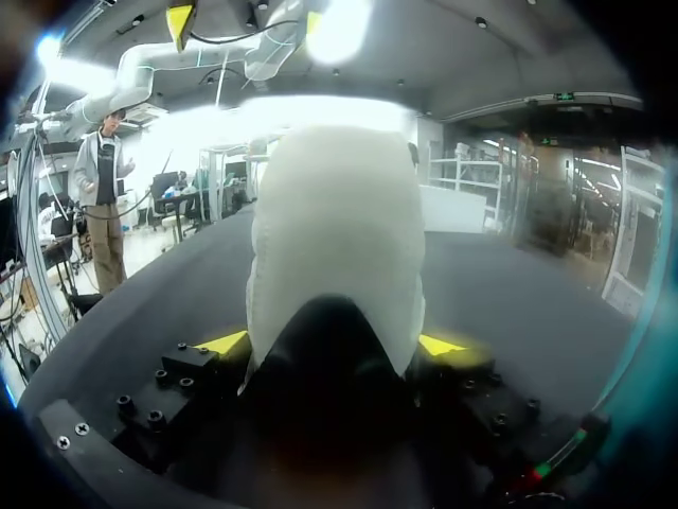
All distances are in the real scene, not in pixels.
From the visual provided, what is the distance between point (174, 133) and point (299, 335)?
5.250m

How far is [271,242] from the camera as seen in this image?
0.240ft

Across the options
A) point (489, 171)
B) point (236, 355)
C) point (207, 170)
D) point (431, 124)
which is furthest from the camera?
point (431, 124)

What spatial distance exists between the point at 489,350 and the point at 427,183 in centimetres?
532.3

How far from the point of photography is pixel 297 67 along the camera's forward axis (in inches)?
113.05

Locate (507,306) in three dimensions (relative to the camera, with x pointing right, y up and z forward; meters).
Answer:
(0.176, -0.050, 0.169)

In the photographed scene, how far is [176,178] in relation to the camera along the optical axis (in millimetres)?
3449

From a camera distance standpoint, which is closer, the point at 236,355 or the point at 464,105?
the point at 236,355

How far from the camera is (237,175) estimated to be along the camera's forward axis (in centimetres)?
378.8

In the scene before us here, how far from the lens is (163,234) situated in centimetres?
322.4

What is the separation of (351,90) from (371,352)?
4.912 meters

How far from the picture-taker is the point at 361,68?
2.954 m

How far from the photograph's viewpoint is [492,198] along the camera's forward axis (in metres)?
2.850

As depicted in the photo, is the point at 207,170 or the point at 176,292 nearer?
the point at 176,292

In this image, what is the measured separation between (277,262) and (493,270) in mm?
306

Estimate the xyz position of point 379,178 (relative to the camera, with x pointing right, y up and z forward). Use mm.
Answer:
(16, 26, 71)

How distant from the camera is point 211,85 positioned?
3.004 metres

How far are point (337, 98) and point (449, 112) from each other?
2409 mm

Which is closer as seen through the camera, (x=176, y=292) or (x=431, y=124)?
(x=176, y=292)

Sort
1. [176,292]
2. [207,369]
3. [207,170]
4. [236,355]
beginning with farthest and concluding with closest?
[207,170]
[176,292]
[236,355]
[207,369]

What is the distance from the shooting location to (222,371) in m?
0.071

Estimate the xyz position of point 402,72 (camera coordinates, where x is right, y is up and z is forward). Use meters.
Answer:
(1.295, 3.414, 2.937)

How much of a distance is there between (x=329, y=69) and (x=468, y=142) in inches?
131.42
